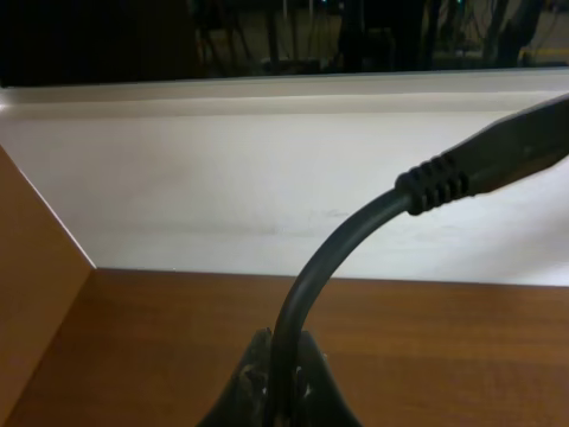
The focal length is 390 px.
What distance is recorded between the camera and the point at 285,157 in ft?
1.88

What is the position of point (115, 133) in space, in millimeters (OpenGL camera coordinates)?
(-253, 120, -579)

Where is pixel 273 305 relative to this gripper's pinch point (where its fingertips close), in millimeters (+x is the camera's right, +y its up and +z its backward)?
(-21, -140, -634)

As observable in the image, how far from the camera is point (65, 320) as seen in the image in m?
0.75

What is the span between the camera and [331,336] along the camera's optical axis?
671 millimetres

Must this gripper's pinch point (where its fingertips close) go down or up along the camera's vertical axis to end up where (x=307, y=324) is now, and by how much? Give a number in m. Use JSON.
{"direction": "down", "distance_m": 0.166}

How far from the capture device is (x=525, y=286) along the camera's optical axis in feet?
2.30

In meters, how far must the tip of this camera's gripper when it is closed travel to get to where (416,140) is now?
0.48

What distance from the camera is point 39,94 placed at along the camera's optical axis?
0.57 metres

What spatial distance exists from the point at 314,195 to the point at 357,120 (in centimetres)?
14.7

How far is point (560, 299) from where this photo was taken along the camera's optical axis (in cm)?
67.5

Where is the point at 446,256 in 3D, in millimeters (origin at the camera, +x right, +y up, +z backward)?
(288, -77, -678)

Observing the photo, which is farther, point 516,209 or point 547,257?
point 547,257

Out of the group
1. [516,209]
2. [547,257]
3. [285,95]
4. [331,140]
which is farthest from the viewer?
[547,257]

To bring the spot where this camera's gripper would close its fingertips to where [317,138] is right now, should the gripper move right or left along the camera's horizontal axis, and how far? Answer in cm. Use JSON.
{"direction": "right", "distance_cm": 4.6}

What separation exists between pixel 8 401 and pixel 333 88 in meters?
0.71

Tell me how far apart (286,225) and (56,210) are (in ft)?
1.42

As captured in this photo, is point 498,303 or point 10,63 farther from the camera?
point 498,303

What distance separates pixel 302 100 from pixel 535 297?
0.55 meters

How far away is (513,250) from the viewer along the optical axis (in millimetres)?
647

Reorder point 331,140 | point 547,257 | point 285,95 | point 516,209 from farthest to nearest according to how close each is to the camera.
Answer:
point 547,257 > point 516,209 > point 331,140 > point 285,95

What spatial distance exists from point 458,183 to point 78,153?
64.9cm

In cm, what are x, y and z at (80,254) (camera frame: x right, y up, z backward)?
(-42.1, -8.4, -79.5)

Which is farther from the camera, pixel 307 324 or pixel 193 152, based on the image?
pixel 307 324

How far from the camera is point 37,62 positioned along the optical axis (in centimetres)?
60.9

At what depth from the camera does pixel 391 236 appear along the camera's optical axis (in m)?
0.66

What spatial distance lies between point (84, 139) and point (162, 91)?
0.16 meters
